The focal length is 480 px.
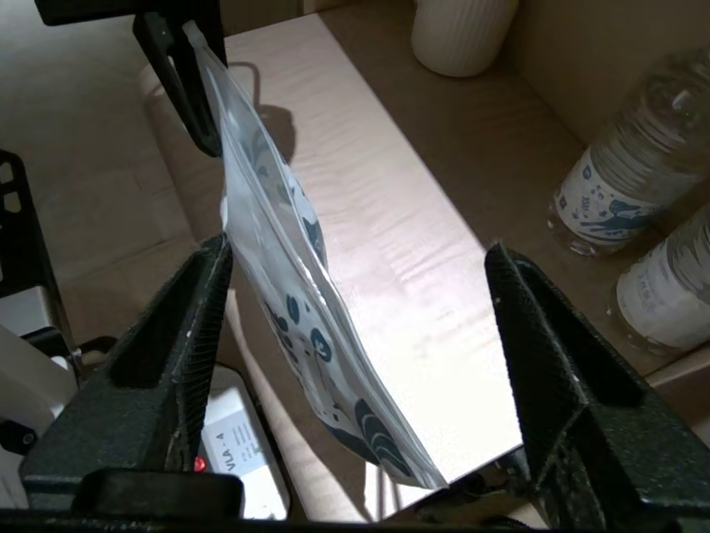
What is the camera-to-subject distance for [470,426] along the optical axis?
332 mm

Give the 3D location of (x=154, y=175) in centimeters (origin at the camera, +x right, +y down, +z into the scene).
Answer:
(-56.2, -25.7, 131.1)

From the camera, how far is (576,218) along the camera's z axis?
1.230ft

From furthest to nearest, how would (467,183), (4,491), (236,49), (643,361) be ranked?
(236,49) → (467,183) → (643,361) → (4,491)

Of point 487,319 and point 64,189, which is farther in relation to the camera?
point 64,189

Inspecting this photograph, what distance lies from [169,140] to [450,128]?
0.261 m

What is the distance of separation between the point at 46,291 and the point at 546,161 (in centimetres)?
52.1

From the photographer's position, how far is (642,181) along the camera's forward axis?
12.63 inches

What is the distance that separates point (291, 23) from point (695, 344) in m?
0.462

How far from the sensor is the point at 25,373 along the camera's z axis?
349mm

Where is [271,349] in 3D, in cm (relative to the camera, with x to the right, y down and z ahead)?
(-6.0, 6.0, 34.0)

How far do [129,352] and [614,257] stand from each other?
414 mm

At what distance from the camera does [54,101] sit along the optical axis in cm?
141.3

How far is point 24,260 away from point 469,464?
0.498 metres

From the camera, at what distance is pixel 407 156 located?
1.433ft

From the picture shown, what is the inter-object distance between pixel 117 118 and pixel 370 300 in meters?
1.346

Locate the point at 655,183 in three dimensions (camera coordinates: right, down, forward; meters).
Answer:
(0.191, -0.053, 0.318)

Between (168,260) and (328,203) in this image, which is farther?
(168,260)

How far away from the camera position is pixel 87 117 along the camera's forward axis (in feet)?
4.571

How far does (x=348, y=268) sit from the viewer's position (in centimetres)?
38.0

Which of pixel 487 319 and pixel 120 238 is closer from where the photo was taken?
pixel 487 319

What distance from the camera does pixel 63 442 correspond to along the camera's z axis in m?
0.061

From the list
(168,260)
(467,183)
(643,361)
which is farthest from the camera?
(168,260)
